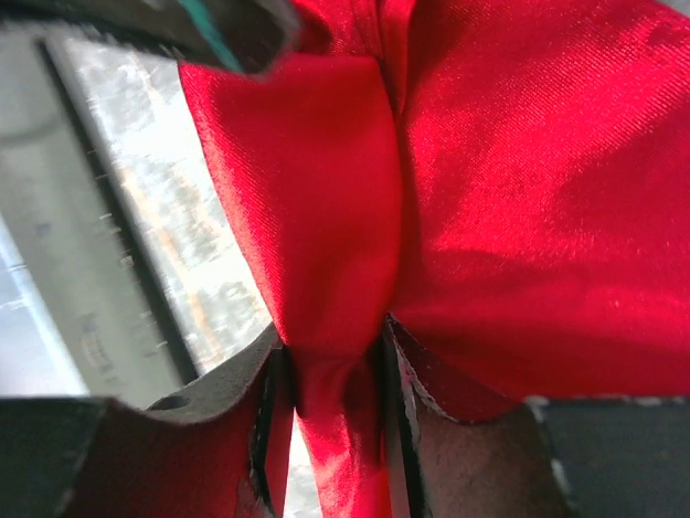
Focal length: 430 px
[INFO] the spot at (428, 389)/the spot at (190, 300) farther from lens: spot at (190, 300)
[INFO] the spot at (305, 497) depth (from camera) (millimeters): 218
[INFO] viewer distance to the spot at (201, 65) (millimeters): 61
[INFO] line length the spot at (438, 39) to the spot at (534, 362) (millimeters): 94
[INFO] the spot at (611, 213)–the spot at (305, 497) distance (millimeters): 193
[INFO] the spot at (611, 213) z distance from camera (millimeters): 108
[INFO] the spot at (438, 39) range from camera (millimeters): 111
